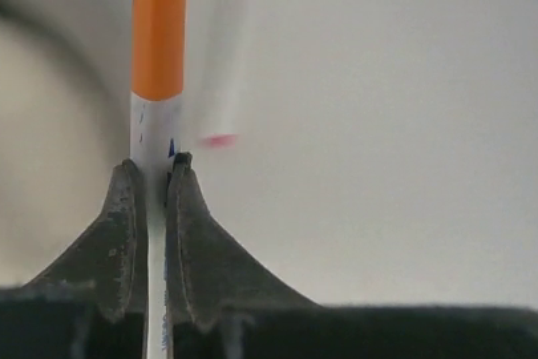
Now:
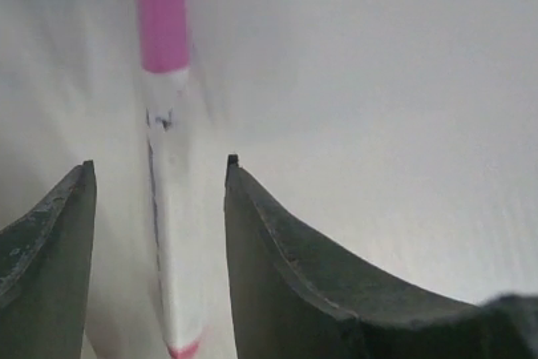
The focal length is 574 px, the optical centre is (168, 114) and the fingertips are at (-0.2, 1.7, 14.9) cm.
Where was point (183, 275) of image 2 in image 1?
[237, 82]
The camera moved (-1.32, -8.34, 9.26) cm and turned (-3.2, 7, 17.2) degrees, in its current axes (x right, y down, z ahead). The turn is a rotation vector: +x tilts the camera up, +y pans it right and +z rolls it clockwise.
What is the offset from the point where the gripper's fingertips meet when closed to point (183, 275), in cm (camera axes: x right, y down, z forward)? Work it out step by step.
Match in image 1: (237, 82)
Lens distortion: small
Corrected for the turn = (237, 82) rotated by (3.2, -7, -17.2) degrees = (150, 42)
Shift in y = 42 - 275 = -233 px
Pixels from centre = 42 - 114 = -72 px
Depth = (focal length · move down - pixels from centre · move ahead) / shift = (574 · (-8.34) - (-72) · 9.26) / (-233) = (-4787.16 - (-666.72)) / (-233) = -4120.44 / (-233) = 17.7 cm
Right of the camera = (x - centre x) · depth / focal length = (183 - 168) · 17.7 / 574 = 0.5 cm
Down from the camera = (y - centre y) · depth / focal length = (275 - 114) · 17.7 / 574 = 5.0 cm
Offset = (right, down, depth) - fingertips = (0.5, 5.0, 17.7) - (-0.2, 1.7, 14.9) = (0.7, 3.3, 2.8) cm
Between the fingers? no
